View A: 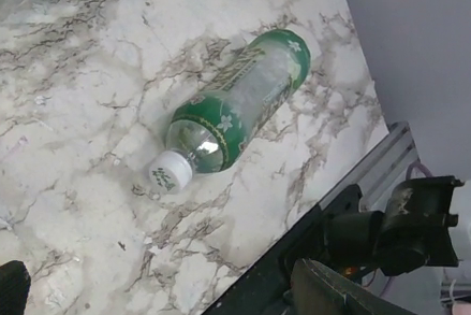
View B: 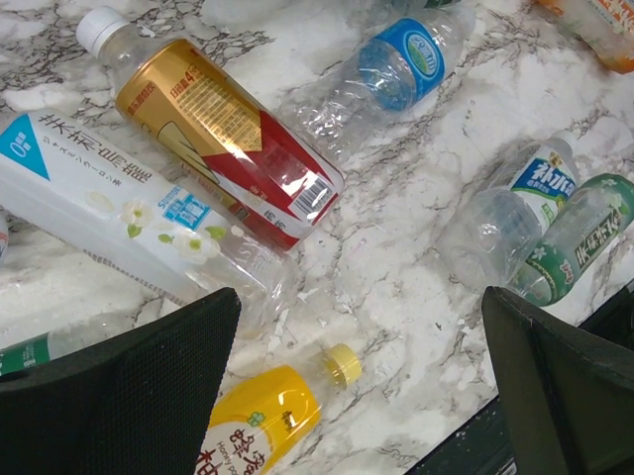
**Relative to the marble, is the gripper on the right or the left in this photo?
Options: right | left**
left

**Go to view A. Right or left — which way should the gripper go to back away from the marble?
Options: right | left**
right

